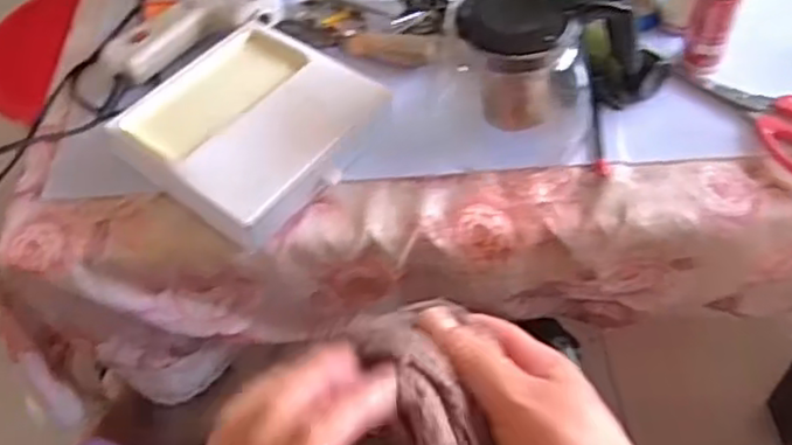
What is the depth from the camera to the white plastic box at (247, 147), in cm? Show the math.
Opposite edges: (298, 41), (181, 204)
True span across the view ≈ 15.6 cm
Apparent span = √((298 − 181)² + (204 − 41)²) = 201 px
Focal length ≈ 790 px
Depth = focal length × true span / apparent span = 790 × 15.6 / 201 = 61.3 cm
